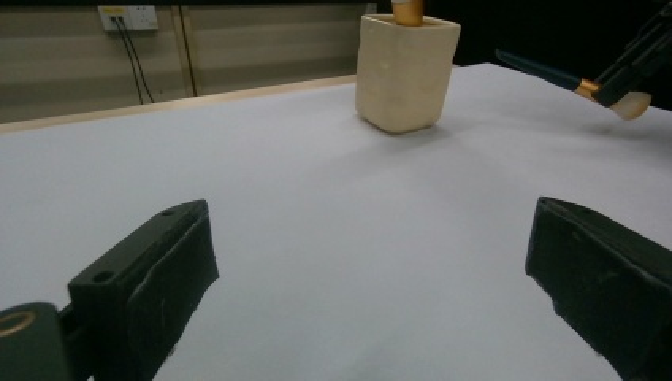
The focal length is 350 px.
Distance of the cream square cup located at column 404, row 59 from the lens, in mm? Roughly 324 mm.
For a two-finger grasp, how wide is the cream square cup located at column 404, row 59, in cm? Looks like 9.9 cm.
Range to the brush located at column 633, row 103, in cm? I'd estimate 37.0 cm.
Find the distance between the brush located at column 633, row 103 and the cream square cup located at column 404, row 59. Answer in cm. 26.3 cm
